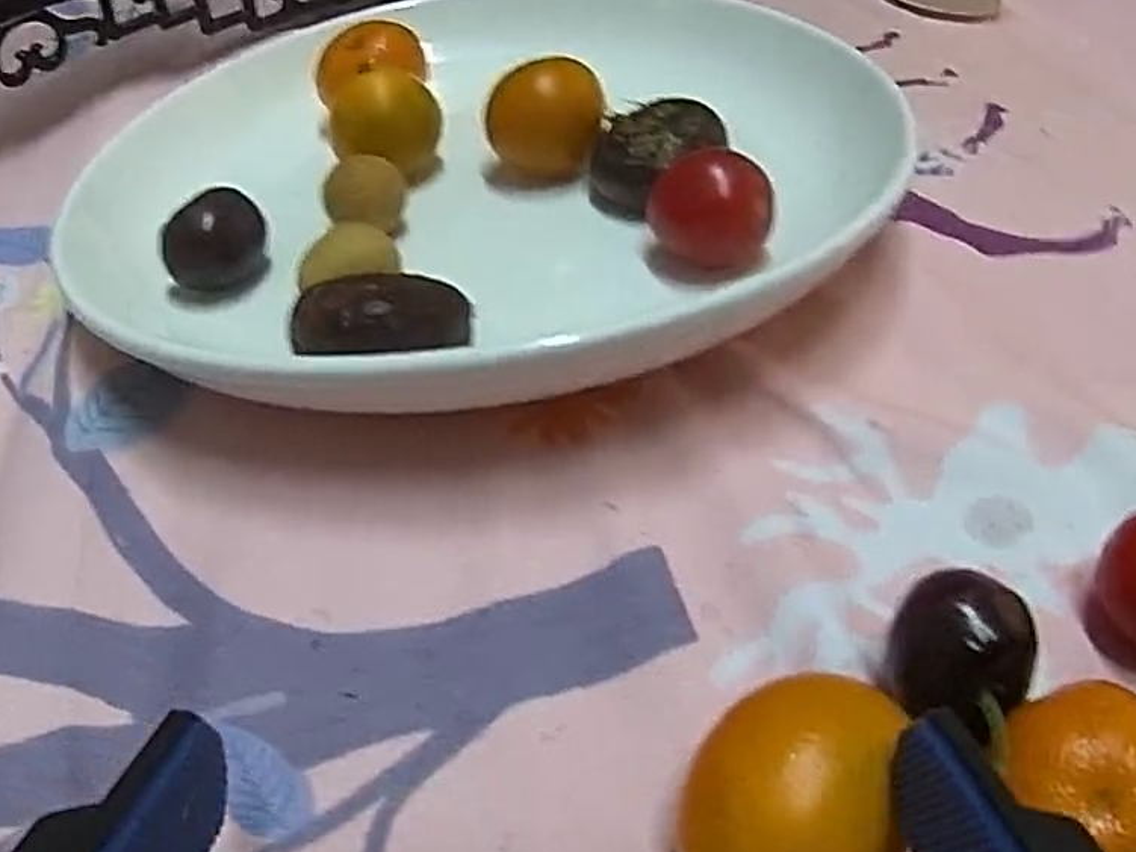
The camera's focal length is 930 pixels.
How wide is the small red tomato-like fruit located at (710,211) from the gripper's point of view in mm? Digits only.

30

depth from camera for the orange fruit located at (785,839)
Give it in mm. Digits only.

113

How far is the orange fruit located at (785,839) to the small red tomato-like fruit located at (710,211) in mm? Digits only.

151

